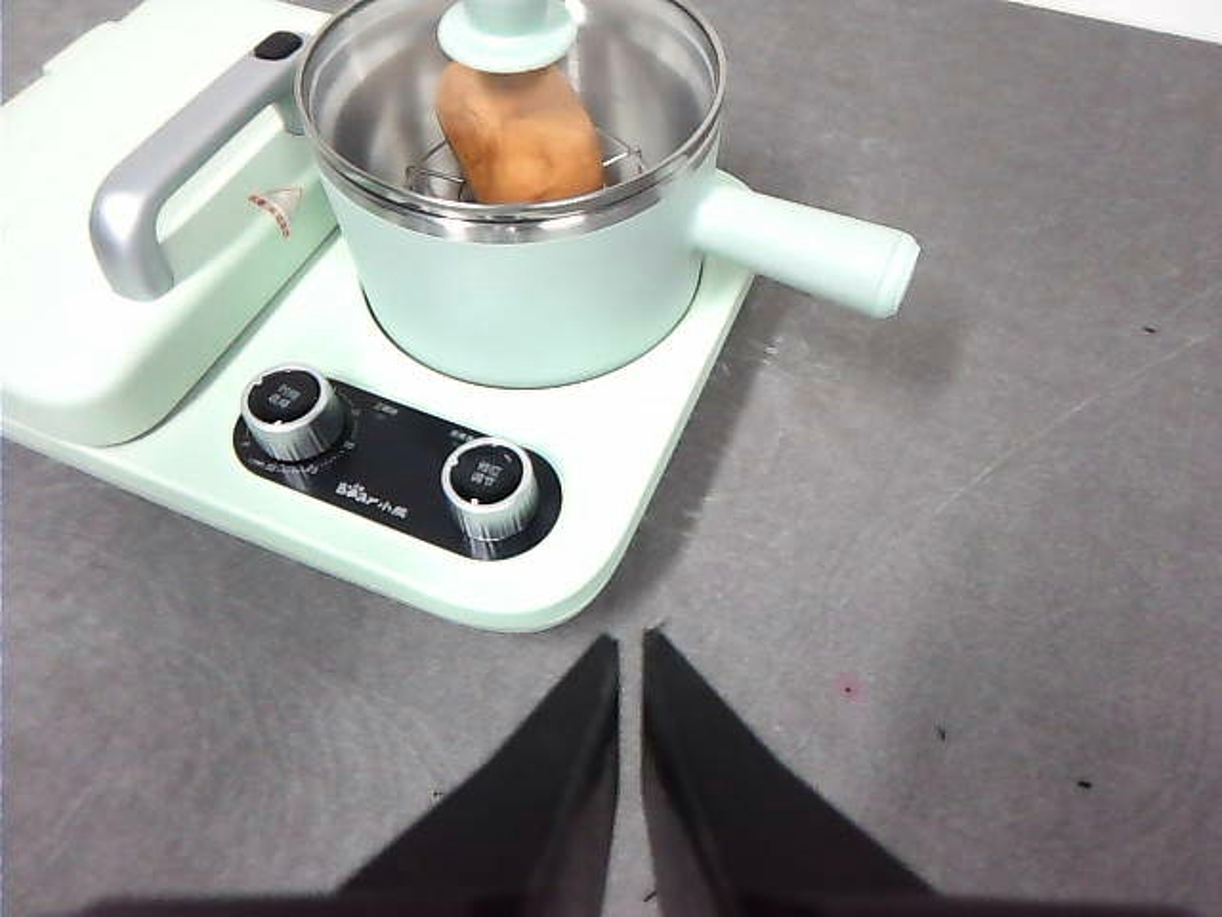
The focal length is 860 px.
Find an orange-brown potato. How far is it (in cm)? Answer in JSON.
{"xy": [520, 128], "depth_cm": 31.7}
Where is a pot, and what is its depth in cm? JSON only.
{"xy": [506, 295], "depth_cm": 30.6}
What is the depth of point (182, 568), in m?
0.369
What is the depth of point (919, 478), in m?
0.396
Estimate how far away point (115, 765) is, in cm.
32.4
